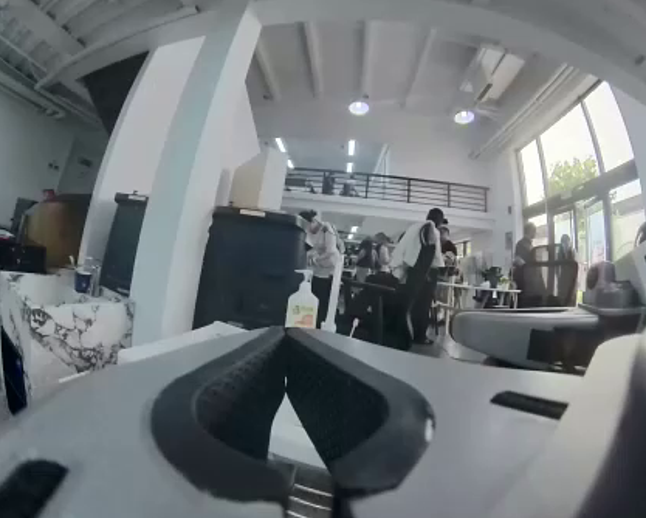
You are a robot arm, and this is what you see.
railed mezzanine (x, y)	(x=406, y=186)
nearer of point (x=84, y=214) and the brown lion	Not in frame.
